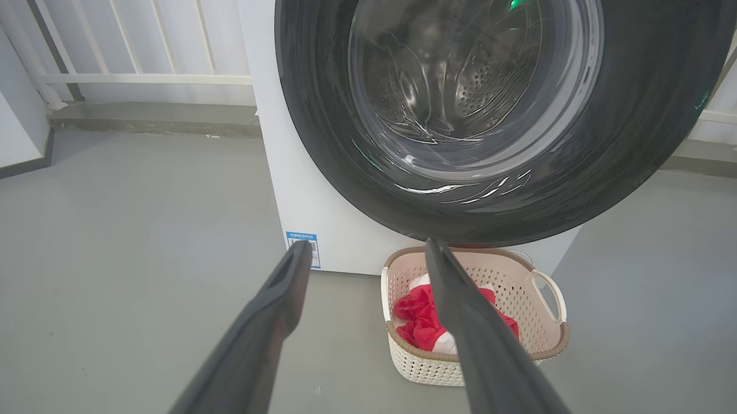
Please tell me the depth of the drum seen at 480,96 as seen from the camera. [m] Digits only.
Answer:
0.449
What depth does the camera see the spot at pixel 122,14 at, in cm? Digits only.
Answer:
107.5
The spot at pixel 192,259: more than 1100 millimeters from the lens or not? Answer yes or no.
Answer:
no
